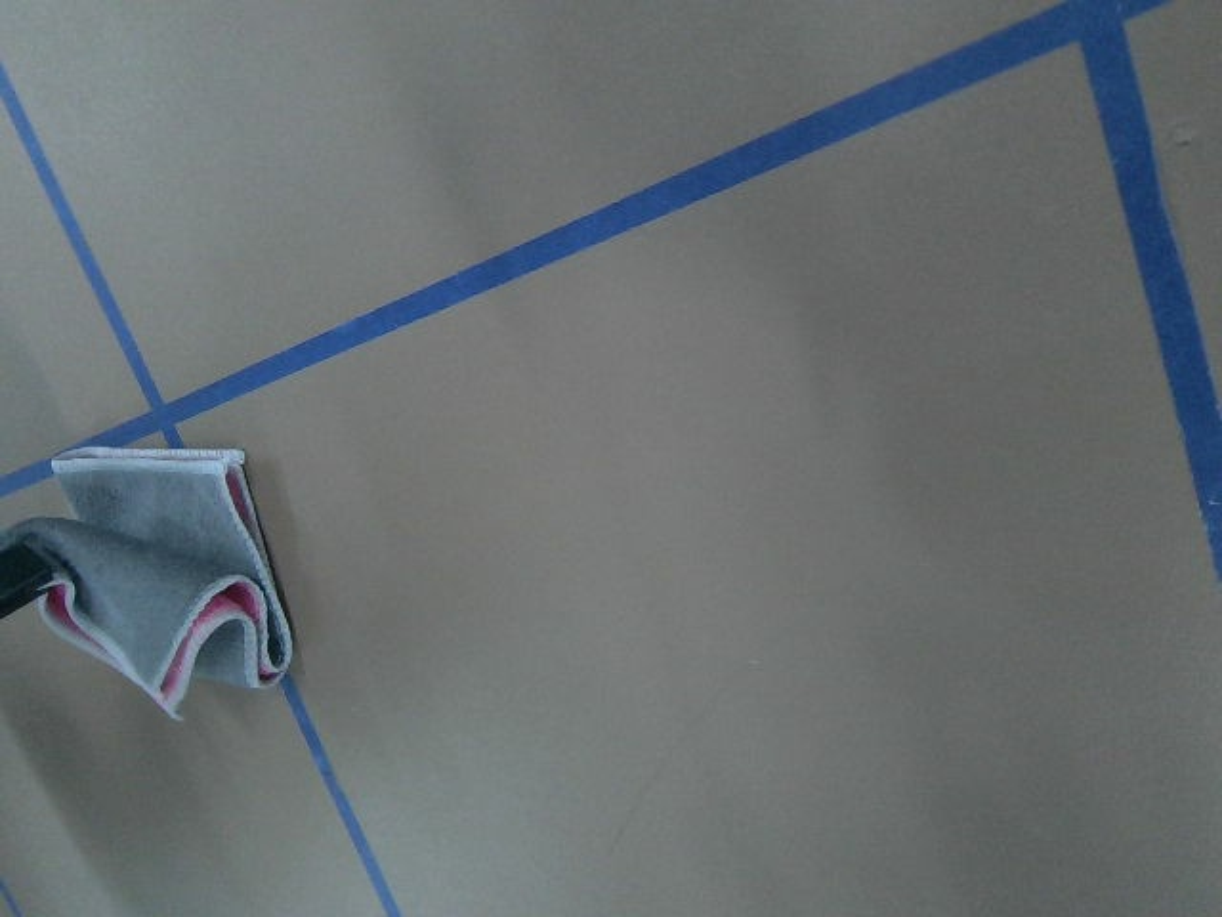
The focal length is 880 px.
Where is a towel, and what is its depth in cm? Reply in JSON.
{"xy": [163, 591], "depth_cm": 39.0}
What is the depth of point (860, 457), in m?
0.282
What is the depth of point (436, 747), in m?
0.404
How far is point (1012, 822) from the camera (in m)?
0.300
